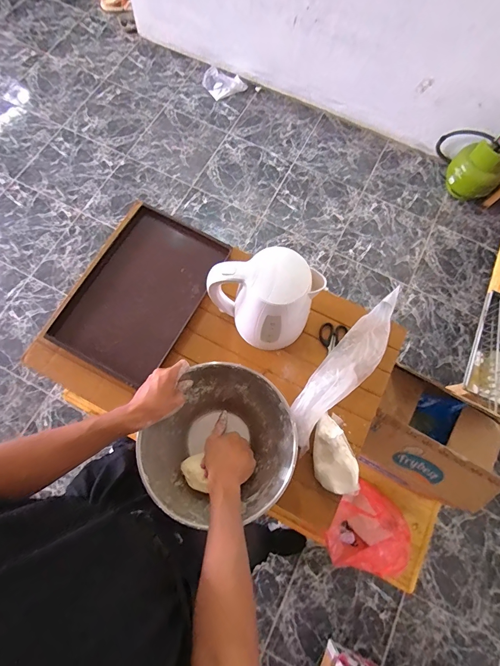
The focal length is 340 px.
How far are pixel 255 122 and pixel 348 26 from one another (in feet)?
1.84

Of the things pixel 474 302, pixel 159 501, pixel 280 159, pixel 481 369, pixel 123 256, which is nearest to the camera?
pixel 159 501

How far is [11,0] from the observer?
1.92 meters

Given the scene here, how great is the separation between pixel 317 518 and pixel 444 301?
1304 mm

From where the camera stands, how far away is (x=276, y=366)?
0.72 m

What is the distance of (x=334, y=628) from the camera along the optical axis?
3.987 ft

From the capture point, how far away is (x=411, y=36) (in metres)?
1.44

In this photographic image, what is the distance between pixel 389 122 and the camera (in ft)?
5.76

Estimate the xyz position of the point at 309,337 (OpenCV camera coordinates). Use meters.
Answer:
(0.127, 0.009, 0.728)

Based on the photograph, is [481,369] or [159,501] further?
[481,369]

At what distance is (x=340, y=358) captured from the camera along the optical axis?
26.58 inches

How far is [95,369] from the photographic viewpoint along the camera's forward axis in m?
0.70

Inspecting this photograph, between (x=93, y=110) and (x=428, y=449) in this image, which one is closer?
(x=428, y=449)

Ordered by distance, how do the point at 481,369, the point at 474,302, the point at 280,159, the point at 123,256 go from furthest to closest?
1. the point at 280,159
2. the point at 474,302
3. the point at 481,369
4. the point at 123,256

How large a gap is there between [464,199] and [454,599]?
1736mm

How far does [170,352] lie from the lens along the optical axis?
28.02 inches

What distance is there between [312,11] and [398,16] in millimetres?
376

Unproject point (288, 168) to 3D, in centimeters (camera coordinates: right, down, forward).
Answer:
(19.9, -84.6, 176.4)

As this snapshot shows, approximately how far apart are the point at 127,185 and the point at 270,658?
6.751 ft

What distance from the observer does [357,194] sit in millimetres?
1731

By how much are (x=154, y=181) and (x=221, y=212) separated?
380 mm

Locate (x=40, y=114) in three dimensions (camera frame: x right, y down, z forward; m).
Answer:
(-1.078, -1.122, 1.762)

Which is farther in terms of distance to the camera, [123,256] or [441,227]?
[441,227]
